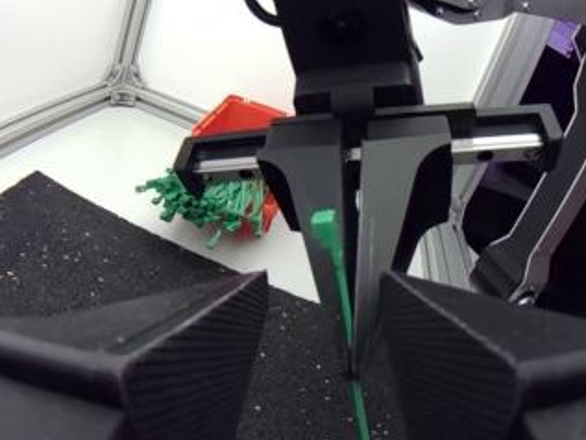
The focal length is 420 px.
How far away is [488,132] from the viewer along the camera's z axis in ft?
0.50

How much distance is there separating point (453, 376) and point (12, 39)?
2.277 ft

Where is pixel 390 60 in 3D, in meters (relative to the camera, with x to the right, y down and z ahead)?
(0.037, -0.060, 0.148)

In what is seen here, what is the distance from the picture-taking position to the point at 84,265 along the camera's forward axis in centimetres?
42.8

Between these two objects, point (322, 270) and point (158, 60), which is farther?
point (158, 60)

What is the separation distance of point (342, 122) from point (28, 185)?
0.51m

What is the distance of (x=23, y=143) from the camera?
1.882 ft

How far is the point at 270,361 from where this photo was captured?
41.4 cm

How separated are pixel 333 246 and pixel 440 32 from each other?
0.70m

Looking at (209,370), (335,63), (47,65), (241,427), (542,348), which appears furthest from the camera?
(47,65)

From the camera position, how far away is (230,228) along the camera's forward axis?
47.1cm

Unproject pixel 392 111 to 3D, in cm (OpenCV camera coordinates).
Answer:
(3.7, -4.0, 15.0)

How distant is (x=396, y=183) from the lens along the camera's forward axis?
5.17 inches

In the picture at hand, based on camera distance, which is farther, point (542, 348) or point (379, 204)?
point (379, 204)

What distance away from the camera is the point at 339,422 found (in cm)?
37.4

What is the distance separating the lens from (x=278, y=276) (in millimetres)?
548

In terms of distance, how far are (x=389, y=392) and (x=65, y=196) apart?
1.530 ft

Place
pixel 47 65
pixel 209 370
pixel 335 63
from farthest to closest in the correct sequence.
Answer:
pixel 47 65
pixel 335 63
pixel 209 370

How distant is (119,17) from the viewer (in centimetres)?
74.0

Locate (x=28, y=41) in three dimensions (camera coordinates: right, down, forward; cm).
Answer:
(-43.1, -26.7, 53.0)

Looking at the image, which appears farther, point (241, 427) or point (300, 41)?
point (241, 427)

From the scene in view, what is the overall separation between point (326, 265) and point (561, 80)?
6.616ft

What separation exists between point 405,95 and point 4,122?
65.1 cm
